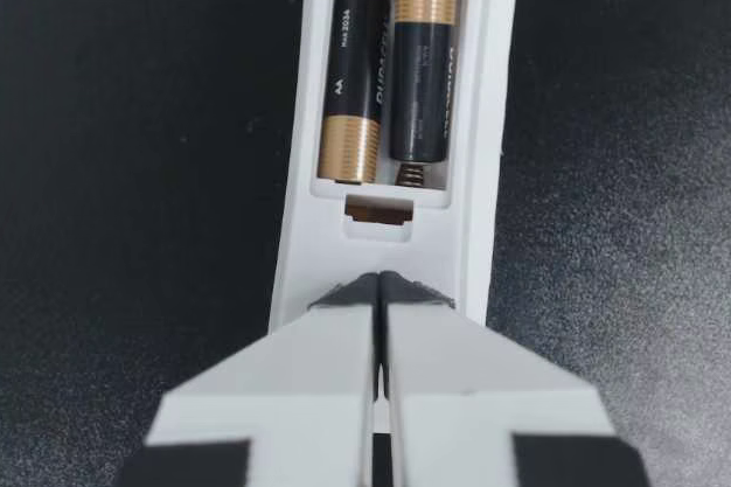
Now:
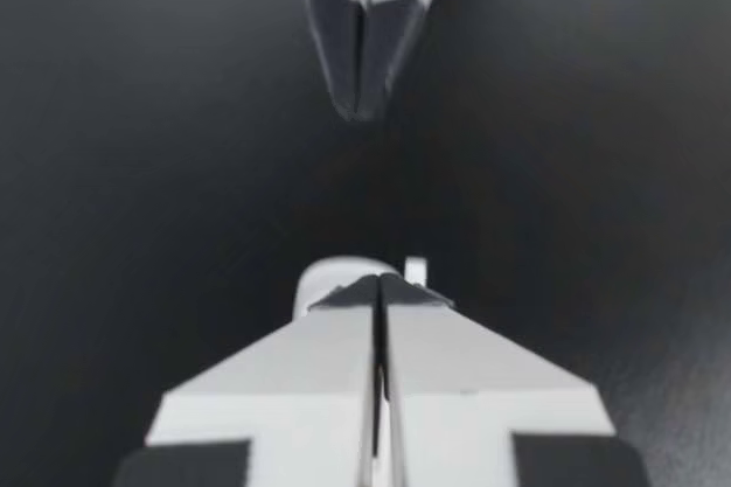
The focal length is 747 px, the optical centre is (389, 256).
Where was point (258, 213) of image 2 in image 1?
out of view
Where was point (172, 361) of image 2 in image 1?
[115, 30]
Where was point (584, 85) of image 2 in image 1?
out of view
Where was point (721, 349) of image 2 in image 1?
out of view
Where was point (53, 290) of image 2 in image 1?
out of view
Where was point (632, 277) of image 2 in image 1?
out of view
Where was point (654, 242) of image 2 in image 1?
out of view
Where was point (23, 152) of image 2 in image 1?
out of view
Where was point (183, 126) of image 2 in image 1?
out of view
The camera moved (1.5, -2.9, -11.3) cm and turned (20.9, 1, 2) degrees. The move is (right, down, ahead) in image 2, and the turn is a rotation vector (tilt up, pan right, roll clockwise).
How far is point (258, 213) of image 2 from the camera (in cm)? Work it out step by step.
Same point in image 1: out of view, so can't triangulate
Depth ~ 35.2 cm
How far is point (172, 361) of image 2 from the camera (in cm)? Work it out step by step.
Same point in image 1: (115, 30)
Lens distortion: small
With the camera's turn undone = (115, 30) rotated by (-20.9, -1, -2) degrees = (108, 318)
Shift in x = 108 - 172 = -64 px
Pixels from centre = 108 - 389 = -281 px
Depth = (focal length * move right - pixels from centre * move ahead) / shift = (747 * 1.5 - (-281) * (-11.3)) / (-64) = (1120.5 - 3175.3) / (-64) = -2054.8 / (-64) = 32.1 cm
